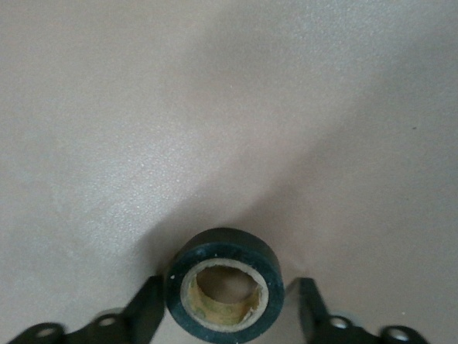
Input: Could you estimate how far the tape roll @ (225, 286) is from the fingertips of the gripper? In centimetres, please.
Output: The tape roll @ (225, 286) is 2.2 cm away.
